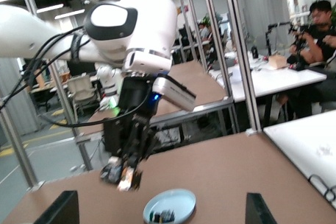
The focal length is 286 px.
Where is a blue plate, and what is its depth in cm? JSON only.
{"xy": [178, 202], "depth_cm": 99.7}
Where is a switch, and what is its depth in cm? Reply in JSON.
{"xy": [124, 175], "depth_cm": 51.2}
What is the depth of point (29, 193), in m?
1.387
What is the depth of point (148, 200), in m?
1.080
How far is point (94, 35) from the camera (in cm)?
55.3
